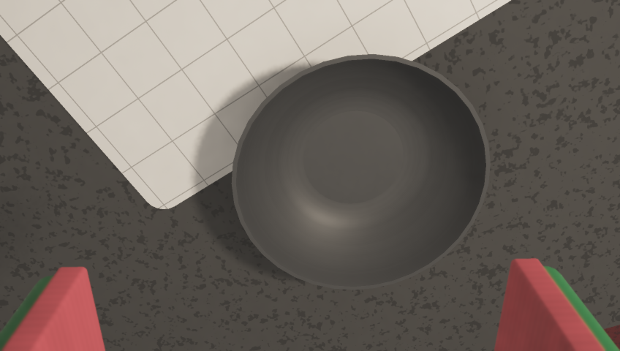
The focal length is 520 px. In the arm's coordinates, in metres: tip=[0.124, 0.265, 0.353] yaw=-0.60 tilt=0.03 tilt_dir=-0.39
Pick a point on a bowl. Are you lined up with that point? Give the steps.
Bowl: pixel (360, 172)
Spot straight below the gripper: (284, 42)
Error right in the image: about 0.058 m
Error up in the image: about -0.100 m
Image right, in the arm's axes = (cos(yaw), sin(yaw)) = (cos(-0.60), sin(-0.60)) = (0.825, -0.565)
Image up, in the arm's axes = (-sin(yaw), cos(yaw)) = (0.565, 0.825)
Move = error right * image right + error up * image up = 0.058 * (0.825, -0.565) + (-0.100) * (0.565, 0.825) = (-0.009, -0.115) m
Goal = tip + move = (0.124, 0.265) + (-0.009, -0.115) = (0.115, 0.150) m
Distance to move = sqrt((-0.009)^2 + (-0.115)^2) = 0.115 m
Lined up (within 0.02 m)? 0.115 >= 0.02, so no
